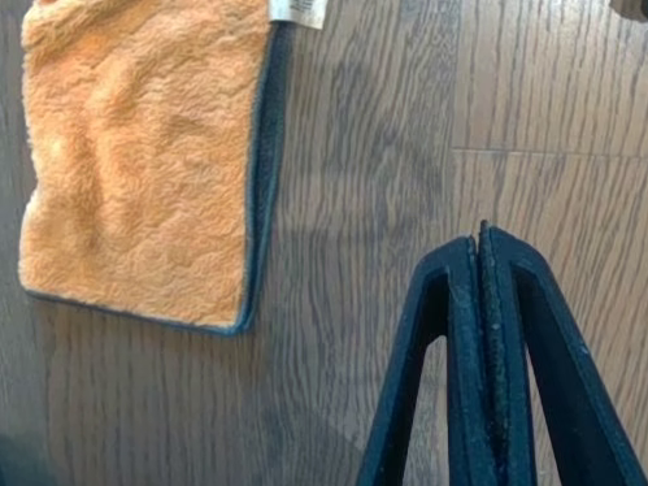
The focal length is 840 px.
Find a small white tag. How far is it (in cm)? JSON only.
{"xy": [295, 0], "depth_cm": 43.6}
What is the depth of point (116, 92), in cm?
45.4
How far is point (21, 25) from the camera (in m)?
0.445
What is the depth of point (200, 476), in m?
0.549
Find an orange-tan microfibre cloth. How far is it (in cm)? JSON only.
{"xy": [156, 48], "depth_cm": 44.6}
